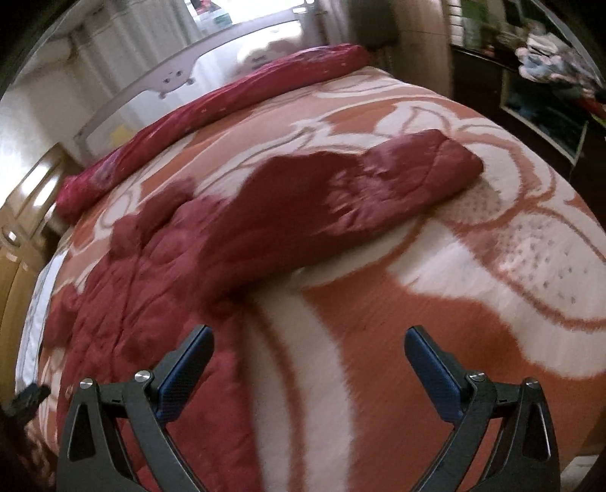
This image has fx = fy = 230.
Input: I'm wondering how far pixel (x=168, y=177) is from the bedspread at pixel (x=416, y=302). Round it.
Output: roughly 70cm
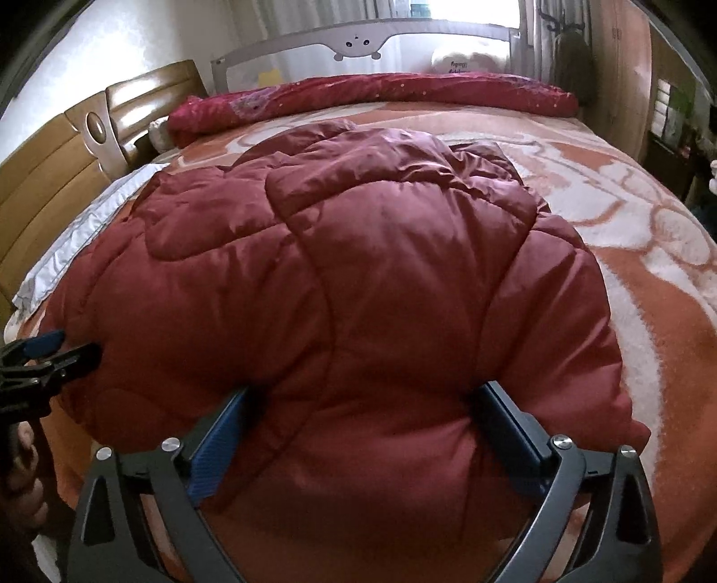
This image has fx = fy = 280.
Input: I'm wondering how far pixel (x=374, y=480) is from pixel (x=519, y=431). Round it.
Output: roughly 5cm
